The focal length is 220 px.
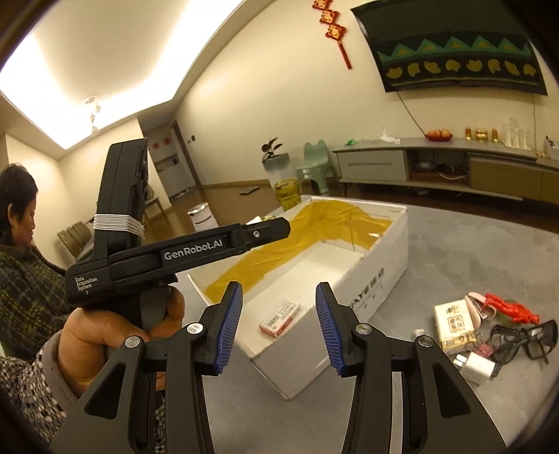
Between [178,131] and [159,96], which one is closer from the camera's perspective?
[159,96]

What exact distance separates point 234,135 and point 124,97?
213.4 centimetres

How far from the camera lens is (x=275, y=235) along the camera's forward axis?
0.177m

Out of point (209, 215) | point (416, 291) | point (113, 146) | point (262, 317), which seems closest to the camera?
point (113, 146)

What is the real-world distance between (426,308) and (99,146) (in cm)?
480.2

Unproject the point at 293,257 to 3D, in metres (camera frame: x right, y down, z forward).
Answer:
(0.036, 0.057, 0.465)

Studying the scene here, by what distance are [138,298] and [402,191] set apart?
6.277 ft

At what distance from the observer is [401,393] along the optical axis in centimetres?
16.7

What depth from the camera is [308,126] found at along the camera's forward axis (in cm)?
211.2

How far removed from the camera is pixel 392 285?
30.5cm

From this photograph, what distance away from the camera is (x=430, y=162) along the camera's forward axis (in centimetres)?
127.7

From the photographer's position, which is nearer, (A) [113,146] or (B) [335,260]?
(A) [113,146]

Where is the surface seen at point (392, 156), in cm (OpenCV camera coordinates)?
(83.0, -53.3, 131.9)

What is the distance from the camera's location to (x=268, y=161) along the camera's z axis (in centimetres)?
236.3

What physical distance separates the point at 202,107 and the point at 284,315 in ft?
13.932

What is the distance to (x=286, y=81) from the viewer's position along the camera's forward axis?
1967mm

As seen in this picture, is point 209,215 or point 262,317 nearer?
point 262,317

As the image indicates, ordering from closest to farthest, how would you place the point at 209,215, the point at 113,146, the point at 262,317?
the point at 113,146 < the point at 262,317 < the point at 209,215

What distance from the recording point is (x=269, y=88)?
217.8 cm

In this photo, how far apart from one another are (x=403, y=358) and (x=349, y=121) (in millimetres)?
2087

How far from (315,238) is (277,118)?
2331 mm

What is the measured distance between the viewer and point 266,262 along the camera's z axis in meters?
0.426

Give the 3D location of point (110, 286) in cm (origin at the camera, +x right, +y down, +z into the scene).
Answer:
(-9.4, 3.1, 9.3)
